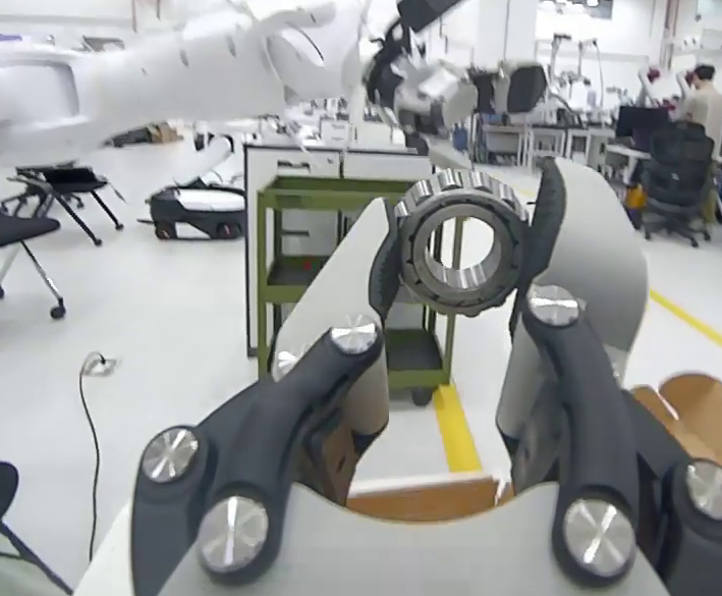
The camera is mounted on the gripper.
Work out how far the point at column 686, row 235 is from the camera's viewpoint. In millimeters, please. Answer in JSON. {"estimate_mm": 3214}
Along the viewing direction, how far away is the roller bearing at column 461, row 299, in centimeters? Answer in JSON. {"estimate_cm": 14}
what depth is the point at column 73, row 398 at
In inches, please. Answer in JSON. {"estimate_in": 71}
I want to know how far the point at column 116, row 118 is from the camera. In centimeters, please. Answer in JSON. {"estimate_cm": 50}
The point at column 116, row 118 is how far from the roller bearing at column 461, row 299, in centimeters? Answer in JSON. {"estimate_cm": 49}
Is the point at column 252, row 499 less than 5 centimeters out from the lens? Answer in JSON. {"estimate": false}
